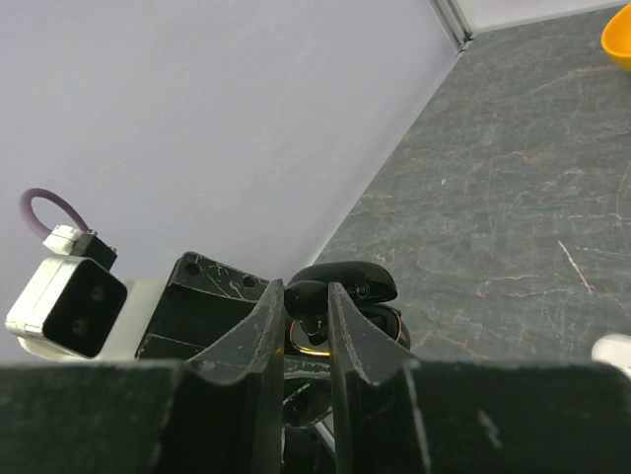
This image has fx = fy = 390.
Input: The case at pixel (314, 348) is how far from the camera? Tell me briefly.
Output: Roughly 18.0 cm from the viewpoint.
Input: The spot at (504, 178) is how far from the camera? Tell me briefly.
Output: Roughly 51.2 cm from the viewpoint.
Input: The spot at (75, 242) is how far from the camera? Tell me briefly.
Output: Roughly 21.0 cm from the viewpoint.
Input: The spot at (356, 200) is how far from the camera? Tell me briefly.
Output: Roughly 70.8 cm from the viewpoint.
